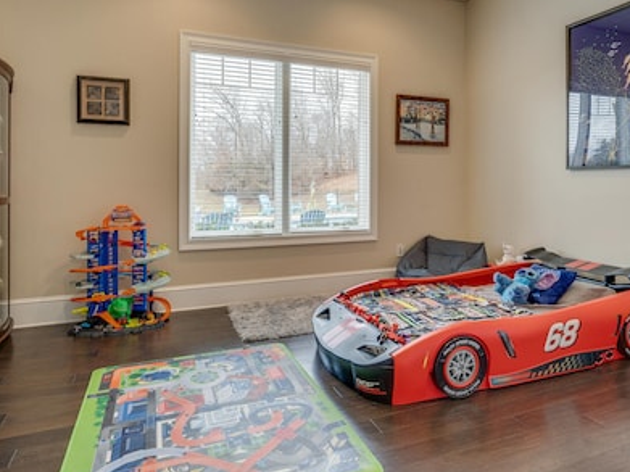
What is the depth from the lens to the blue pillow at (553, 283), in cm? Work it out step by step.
Opposite edges: (531, 302), (576, 273)
Physical size across the view ≈ 35.5 cm
Size in the image = √((576 - 531)² + (302 - 273)²) = 54 px
Focal length ≈ 440 px
Depth = focal length × physical size / size in the image = 440 × 35.5 / 54 = 289.3 cm
